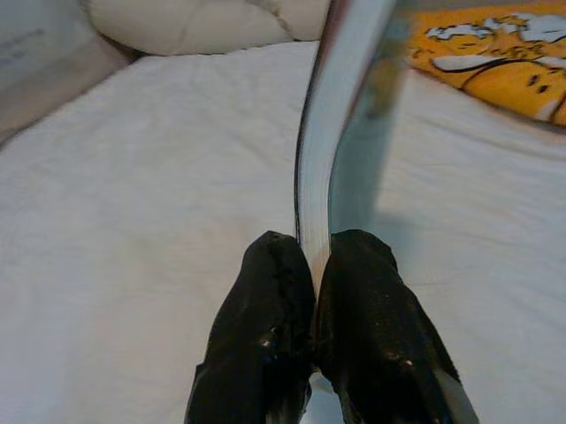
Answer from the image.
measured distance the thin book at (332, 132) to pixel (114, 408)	248mm
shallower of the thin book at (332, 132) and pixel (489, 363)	the thin book at (332, 132)
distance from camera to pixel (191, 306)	293mm
